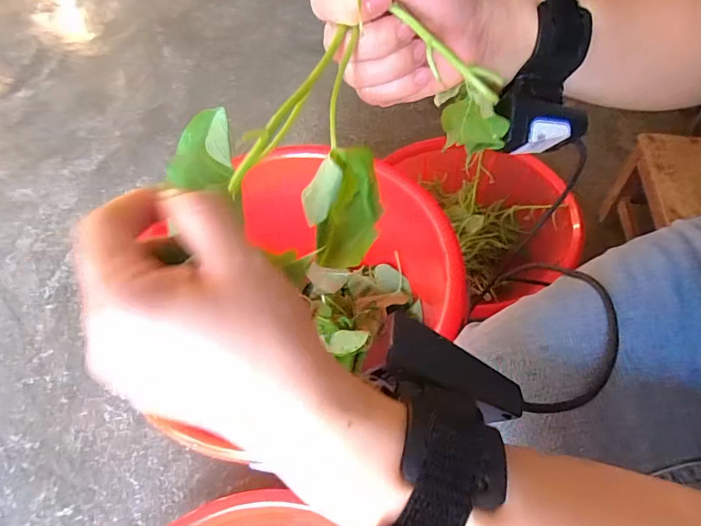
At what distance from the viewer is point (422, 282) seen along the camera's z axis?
59.4 centimetres

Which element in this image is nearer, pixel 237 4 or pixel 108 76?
pixel 108 76

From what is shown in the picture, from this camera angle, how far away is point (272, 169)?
53.5 cm

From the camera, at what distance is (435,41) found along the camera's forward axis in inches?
8.71

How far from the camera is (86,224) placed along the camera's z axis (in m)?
0.155

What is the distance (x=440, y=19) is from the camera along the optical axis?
242 millimetres

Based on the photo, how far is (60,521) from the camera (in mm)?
639

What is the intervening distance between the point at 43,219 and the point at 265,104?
1.896 feet

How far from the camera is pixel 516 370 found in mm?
247

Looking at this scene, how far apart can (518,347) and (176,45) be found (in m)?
1.370

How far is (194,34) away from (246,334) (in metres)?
1.436

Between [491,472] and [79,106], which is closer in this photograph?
[491,472]

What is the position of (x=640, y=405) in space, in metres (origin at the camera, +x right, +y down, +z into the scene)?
(0.162, 0.080, 0.242)

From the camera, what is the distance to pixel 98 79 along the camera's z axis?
1.241m

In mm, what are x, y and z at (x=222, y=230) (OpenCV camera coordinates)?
(-47, -12, 162)

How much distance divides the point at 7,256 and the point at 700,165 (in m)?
1.271

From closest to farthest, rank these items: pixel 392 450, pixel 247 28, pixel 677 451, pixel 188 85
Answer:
pixel 392 450 → pixel 677 451 → pixel 188 85 → pixel 247 28

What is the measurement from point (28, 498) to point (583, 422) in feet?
2.597

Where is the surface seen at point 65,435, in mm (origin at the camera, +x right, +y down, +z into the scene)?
(-459, 279, 705)

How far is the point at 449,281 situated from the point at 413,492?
29.8cm

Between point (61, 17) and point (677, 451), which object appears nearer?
point (677, 451)

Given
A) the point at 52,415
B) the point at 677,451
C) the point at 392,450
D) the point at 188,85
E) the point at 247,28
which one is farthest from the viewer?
the point at 247,28

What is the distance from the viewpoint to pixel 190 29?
4.404ft
